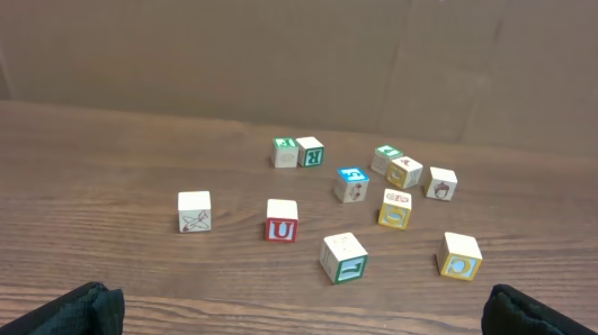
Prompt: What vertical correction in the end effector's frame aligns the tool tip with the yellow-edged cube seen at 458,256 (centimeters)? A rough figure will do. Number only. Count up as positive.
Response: -14

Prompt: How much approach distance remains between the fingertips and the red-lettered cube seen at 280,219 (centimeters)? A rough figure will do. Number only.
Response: 22

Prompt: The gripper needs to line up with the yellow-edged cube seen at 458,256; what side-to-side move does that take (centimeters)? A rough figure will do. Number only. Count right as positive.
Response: 15

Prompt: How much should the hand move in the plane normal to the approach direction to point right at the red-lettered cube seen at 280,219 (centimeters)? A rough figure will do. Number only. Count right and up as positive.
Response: -1, -12

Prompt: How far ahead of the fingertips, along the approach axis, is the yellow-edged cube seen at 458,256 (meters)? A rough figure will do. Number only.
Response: 0.19

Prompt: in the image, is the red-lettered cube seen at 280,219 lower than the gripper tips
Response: no

